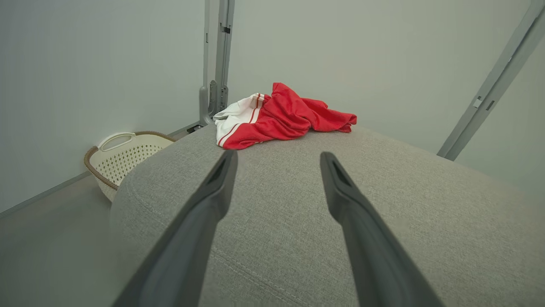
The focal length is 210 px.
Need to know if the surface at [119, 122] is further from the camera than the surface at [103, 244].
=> yes
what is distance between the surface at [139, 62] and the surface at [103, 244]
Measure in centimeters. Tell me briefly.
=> Around 47.5 centimeters.
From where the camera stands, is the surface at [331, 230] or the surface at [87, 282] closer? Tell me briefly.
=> The closer one is the surface at [331, 230].
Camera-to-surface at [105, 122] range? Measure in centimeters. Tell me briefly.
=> Roughly 55.8 centimeters.
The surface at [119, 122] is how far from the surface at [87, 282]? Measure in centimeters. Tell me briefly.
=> ~41.2 centimeters
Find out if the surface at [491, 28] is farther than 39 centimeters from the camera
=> yes
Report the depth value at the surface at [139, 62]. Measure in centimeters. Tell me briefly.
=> Roughly 57.9 centimeters.
